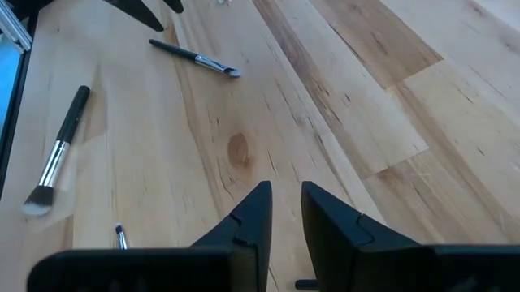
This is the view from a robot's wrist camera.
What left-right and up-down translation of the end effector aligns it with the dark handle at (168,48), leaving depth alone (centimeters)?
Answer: Left by 11.2 centimeters / up by 5.5 centimeters.
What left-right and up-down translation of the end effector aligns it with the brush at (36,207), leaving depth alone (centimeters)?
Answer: Left by 20.9 centimeters / down by 7.4 centimeters.
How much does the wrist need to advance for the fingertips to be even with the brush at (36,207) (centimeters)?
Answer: 9.7 centimeters.
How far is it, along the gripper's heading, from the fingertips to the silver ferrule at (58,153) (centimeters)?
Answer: 13.9 centimeters.
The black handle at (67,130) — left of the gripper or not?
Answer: Yes.
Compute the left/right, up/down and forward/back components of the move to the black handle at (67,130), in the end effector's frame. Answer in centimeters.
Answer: Left by 21.1 centimeters / down by 2.3 centimeters / forward by 15.6 centimeters.
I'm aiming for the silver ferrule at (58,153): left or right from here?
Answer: Left.
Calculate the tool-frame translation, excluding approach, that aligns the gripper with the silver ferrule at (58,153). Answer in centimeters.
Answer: Left by 21.2 centimeters / down by 4.1 centimeters.
